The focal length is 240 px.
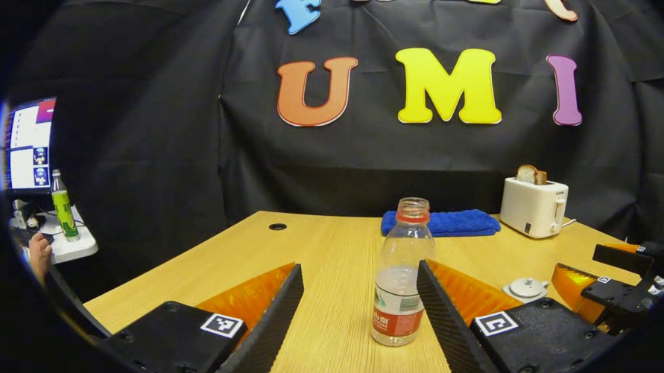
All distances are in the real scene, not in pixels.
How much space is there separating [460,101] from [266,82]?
67.8 cm

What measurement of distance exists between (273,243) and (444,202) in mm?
520

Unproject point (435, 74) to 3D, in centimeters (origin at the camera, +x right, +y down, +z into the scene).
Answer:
(31.7, -39.7, 60.9)

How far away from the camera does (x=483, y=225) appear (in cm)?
54.5

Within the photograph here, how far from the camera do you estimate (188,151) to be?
0.693 metres

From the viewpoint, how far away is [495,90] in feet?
1.820

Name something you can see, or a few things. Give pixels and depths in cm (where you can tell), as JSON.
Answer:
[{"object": "water bottle", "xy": [400, 284]}, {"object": "table", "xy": [329, 254], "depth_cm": 49.8}]

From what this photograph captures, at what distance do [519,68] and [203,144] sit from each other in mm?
1129

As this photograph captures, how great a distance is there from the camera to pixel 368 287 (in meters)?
0.366

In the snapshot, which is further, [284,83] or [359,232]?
[284,83]

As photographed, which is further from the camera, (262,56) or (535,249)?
(262,56)

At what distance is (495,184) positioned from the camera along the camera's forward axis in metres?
0.618

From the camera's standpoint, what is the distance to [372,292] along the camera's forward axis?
351mm

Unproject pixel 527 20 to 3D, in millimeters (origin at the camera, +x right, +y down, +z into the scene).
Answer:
(709, -702, 422)

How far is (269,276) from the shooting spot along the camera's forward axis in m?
0.131

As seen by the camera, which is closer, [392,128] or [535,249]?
[535,249]

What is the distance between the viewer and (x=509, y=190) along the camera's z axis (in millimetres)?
549

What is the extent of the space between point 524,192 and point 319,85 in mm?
744
